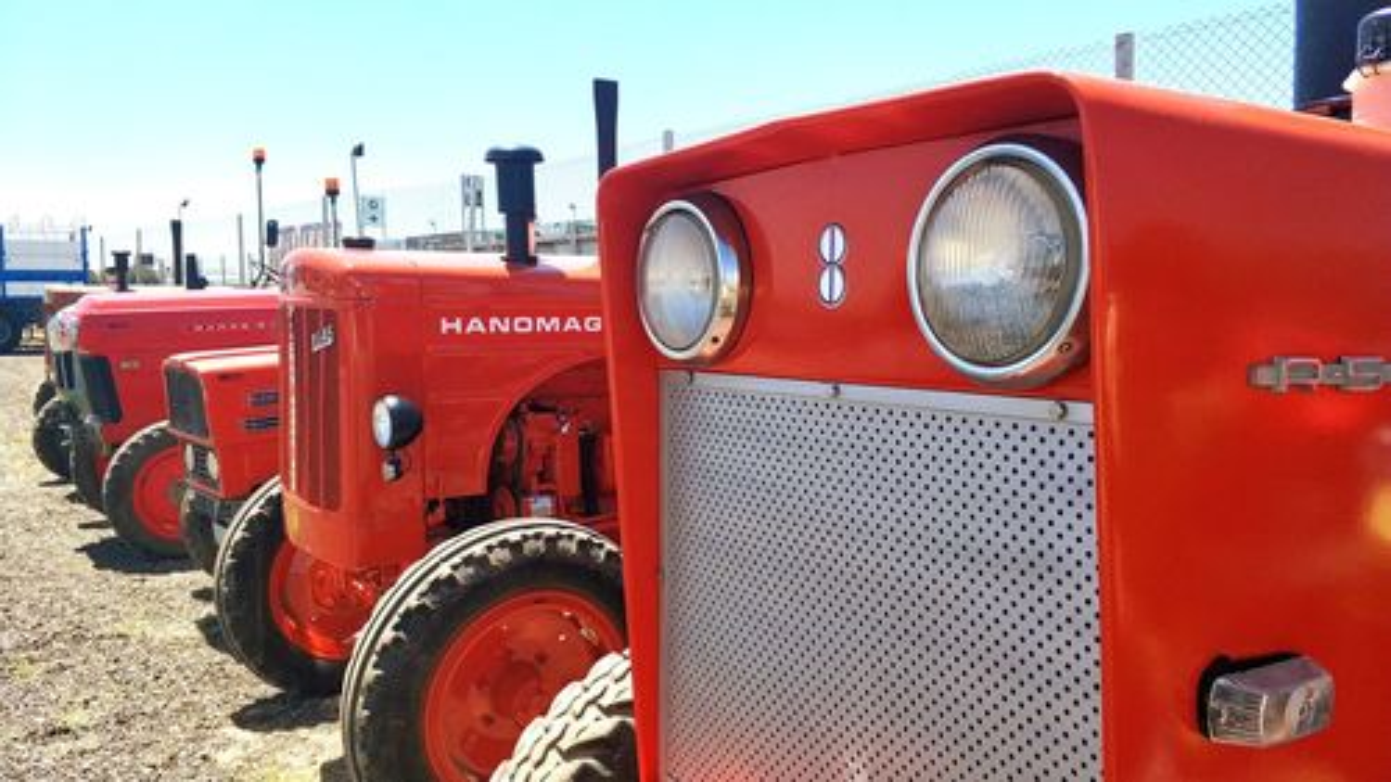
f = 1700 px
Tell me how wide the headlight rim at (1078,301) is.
0.6 feet
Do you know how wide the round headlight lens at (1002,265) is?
0.6 feet
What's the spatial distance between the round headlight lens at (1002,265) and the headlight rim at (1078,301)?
0.2 feet
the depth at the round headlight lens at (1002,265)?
4.3 feet
